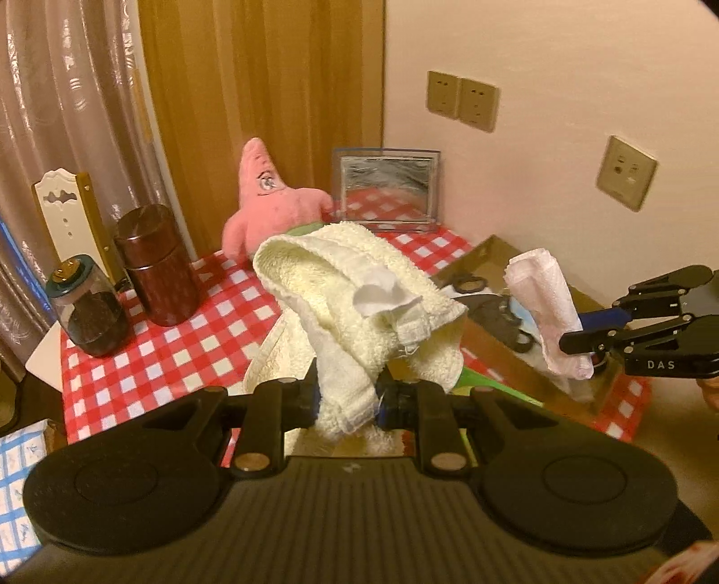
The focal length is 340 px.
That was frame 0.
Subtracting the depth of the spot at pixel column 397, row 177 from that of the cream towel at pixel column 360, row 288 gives -511 millimetres.
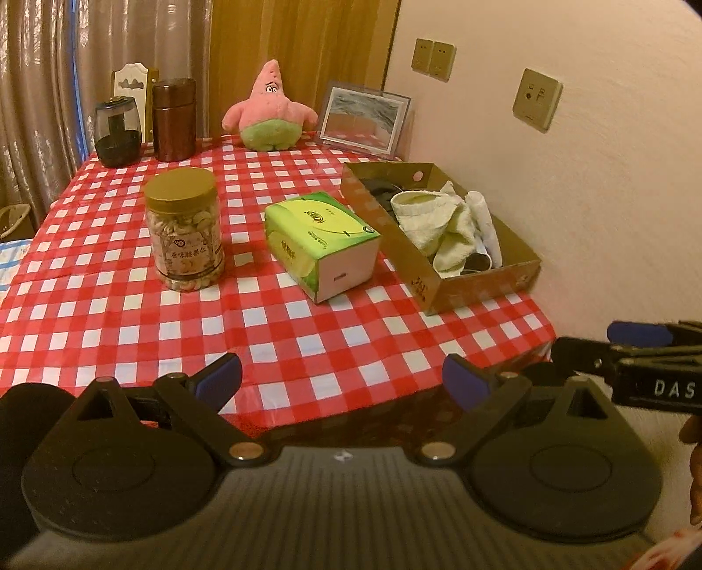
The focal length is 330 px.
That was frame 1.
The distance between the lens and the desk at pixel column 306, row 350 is 351 millimetres.
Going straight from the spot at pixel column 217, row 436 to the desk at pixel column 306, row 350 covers 291 millimetres.
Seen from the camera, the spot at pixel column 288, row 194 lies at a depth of 601 millimetres.
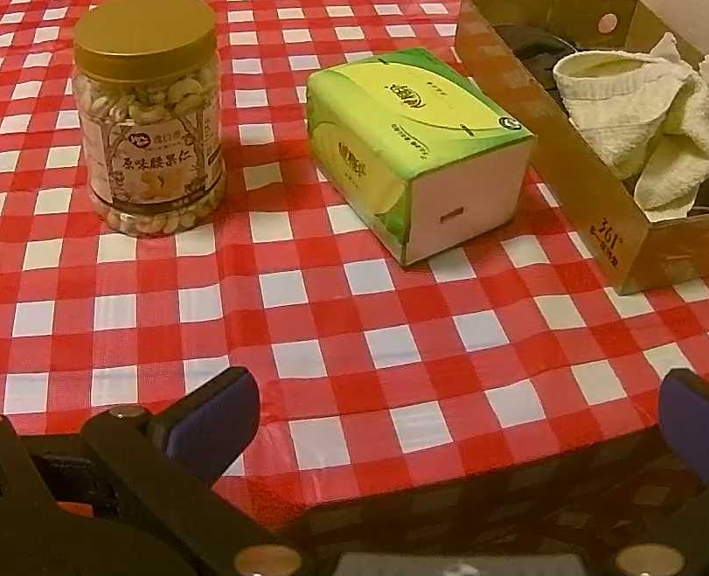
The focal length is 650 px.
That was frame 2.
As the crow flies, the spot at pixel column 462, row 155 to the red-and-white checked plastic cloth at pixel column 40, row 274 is 278 millimetres.
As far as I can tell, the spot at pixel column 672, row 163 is 414 millimetres from the camera.
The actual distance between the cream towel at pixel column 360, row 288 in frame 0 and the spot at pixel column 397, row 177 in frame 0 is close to 561 millimetres.
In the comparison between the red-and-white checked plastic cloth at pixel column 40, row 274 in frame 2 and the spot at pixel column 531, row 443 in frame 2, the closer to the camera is the spot at pixel column 531, row 443 in frame 2.
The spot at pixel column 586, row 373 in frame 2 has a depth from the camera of 358 millimetres.
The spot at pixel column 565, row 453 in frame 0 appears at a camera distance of 54 millimetres.
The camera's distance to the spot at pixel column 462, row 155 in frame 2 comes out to 363 millimetres.
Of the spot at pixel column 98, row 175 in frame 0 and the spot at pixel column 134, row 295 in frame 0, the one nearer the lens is the spot at pixel column 134, row 295 in frame 0.
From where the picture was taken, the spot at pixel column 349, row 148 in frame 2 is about 407 millimetres away.
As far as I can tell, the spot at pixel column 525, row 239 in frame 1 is 478 millimetres from the camera.
